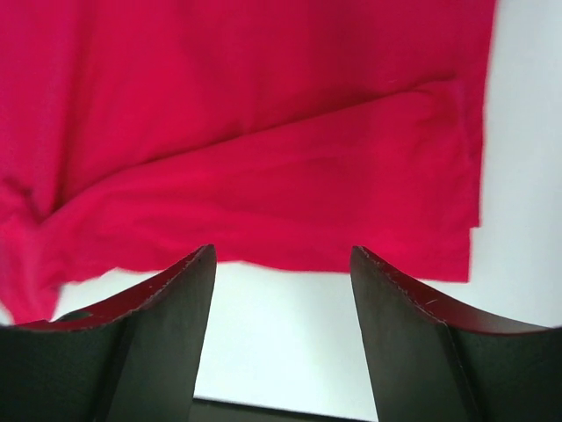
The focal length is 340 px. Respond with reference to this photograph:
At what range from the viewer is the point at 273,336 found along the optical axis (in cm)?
34.8

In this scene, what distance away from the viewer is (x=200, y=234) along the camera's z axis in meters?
0.32

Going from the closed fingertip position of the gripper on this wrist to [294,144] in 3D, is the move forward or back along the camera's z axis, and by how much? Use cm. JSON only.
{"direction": "forward", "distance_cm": 10.7}

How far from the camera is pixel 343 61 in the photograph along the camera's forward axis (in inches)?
8.99

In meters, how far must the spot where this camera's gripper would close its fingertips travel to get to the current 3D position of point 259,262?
0.17

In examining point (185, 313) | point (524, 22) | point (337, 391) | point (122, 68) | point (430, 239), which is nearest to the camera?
point (185, 313)

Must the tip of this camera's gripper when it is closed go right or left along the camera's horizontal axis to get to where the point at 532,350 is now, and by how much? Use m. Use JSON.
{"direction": "right", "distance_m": 0.034}

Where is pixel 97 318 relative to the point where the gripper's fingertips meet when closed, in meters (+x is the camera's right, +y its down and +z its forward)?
(-0.038, 0.005, -0.078)

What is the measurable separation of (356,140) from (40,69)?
28.6 cm

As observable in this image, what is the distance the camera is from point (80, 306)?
42.2cm

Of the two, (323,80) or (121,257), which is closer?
(323,80)

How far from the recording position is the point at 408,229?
25.5cm

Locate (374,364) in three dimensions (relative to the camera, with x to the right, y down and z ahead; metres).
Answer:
(0.029, 0.049, 0.112)

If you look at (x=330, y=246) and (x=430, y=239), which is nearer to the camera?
(x=430, y=239)

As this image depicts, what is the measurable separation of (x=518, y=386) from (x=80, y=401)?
69 millimetres

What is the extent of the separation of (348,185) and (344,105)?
5.8 centimetres

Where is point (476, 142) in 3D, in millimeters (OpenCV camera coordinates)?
(123, -45, 218)

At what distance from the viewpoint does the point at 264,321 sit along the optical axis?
0.34 metres

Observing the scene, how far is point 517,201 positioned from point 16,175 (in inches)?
18.15

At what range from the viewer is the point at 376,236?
0.871ft

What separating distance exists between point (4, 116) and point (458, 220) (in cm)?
41.8

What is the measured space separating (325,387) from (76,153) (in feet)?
1.11

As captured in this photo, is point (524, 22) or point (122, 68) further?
point (122, 68)

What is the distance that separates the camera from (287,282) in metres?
0.32

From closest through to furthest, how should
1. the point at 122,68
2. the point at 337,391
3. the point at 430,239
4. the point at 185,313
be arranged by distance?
the point at 185,313 < the point at 430,239 < the point at 122,68 < the point at 337,391

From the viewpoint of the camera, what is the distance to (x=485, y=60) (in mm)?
207

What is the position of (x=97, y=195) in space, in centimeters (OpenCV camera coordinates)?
(-18.1, -1.7, 32.9)
